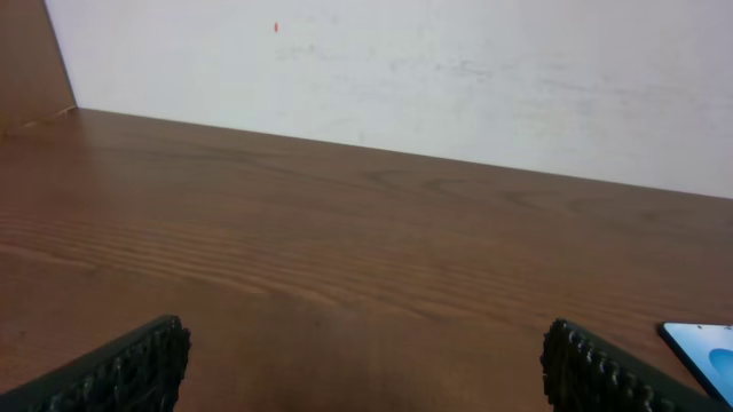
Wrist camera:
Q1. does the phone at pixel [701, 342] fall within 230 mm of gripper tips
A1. nope

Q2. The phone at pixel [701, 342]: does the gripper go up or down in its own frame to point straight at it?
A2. down

